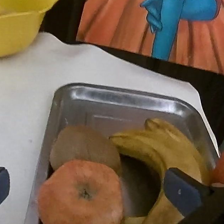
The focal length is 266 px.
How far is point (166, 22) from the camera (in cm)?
77.5
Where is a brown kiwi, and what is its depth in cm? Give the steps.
Pixel: (85, 147)
Endpoints: (51, 147), (117, 150)
Size in pixels = √((117 - 51)² + (150 - 147)²) = 66 px
Real size ≈ 6.1 cm
Depth = focal length × real size / size in pixels = 266 × 6.1 / 66 = 24.6 cm
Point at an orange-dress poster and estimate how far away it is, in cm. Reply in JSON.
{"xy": [171, 9], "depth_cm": 74.8}
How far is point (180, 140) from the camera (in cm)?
27.6
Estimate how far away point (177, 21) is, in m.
0.774
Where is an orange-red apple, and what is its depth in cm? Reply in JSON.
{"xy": [81, 201], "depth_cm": 17.3}
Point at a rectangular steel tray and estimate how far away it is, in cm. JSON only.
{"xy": [121, 96], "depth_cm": 37.7}
